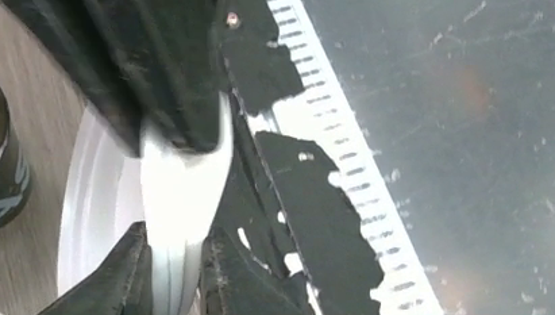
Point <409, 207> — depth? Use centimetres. Approximately 38.3cm.
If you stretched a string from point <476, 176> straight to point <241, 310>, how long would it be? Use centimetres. Approximately 33.3cm.
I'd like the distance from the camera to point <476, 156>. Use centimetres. Approximately 40.0cm.
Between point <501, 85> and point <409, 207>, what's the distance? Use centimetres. Approximately 11.2cm.
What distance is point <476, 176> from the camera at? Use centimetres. Approximately 39.5cm.
